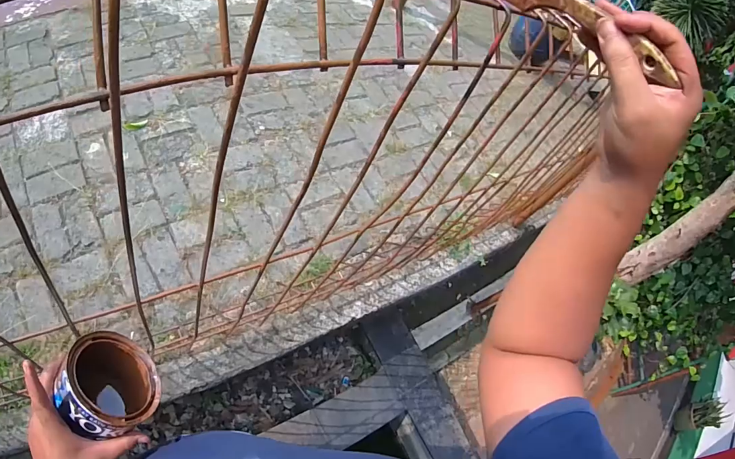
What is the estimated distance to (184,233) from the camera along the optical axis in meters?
1.170

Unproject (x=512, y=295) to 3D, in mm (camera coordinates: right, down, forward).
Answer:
(137, 60, 367)

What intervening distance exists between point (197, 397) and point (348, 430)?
576mm

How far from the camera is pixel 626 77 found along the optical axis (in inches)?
7.92

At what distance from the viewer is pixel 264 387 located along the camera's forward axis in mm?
1441

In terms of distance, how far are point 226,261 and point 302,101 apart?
0.813 m

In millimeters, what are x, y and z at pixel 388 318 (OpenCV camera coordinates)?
(90, 365, 1676)

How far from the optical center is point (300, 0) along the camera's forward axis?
2.053 meters

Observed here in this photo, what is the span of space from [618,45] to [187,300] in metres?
1.139

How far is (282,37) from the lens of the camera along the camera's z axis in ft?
6.050

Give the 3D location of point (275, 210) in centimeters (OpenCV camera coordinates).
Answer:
(-30.5, -6.5, 134.9)

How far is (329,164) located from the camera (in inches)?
61.92

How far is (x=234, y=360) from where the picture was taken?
1.029 m

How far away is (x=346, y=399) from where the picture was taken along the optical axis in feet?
4.750

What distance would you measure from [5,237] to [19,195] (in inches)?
6.08

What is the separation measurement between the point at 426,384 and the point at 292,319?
807 mm

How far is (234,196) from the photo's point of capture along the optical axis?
1.304 meters
